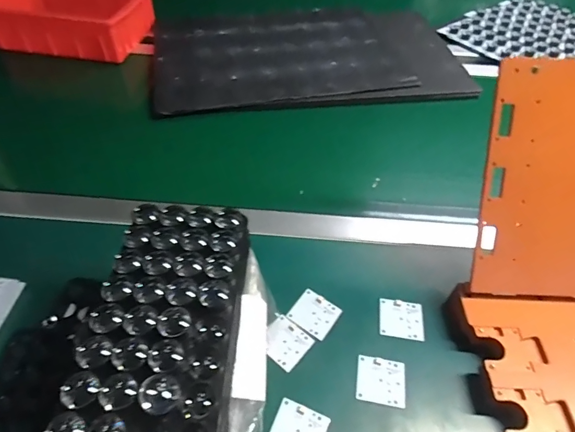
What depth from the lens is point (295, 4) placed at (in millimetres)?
1813

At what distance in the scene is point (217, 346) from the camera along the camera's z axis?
0.912 ft

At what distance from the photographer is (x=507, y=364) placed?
0.376 metres

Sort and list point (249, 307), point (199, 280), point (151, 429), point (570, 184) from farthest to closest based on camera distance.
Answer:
1. point (570, 184)
2. point (249, 307)
3. point (199, 280)
4. point (151, 429)

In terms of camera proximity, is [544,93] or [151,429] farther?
[544,93]

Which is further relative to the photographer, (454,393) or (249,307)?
(454,393)

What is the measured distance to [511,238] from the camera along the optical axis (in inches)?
15.74

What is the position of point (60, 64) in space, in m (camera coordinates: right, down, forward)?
(-0.475, -0.316, 0.818)

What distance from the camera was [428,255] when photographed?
0.480m

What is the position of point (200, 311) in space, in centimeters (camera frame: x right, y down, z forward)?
(-6.3, 6.8, 28.2)

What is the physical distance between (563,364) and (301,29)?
76.0 centimetres

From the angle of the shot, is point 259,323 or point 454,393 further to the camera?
point 454,393

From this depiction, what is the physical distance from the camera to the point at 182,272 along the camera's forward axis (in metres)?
0.298

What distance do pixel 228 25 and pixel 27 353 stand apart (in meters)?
0.744

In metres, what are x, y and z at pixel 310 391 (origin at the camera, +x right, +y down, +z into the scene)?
(0.023, 0.173, 0.389)

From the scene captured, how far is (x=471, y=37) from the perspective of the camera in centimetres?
84.7

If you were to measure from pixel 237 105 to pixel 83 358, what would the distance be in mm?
508

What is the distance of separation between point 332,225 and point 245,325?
0.771 ft

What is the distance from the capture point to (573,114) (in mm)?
375

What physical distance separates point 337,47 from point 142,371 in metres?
0.739

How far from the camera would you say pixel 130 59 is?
785 millimetres

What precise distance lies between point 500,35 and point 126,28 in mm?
782

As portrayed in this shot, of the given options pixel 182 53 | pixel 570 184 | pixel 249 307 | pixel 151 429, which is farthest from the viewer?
pixel 182 53
